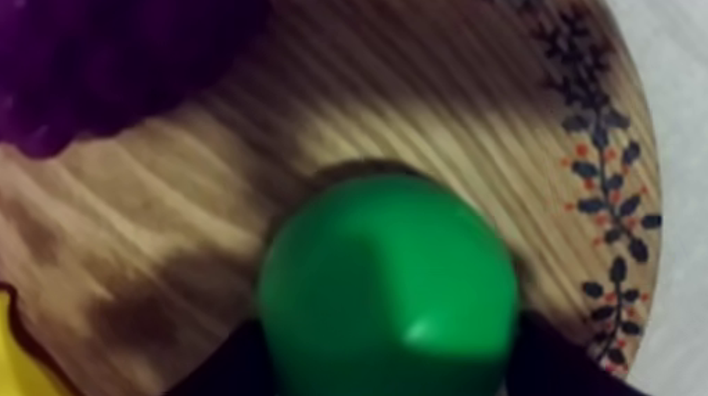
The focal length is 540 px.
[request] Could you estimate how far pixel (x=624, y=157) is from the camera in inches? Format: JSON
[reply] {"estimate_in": 6}
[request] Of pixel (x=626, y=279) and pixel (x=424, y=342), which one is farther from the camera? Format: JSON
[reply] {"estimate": "pixel (x=626, y=279)"}
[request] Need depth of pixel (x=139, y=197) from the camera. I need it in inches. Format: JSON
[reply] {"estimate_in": 7}
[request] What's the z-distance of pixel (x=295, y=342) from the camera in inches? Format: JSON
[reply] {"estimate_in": 5}
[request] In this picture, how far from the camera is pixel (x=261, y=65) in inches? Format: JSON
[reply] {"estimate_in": 6}
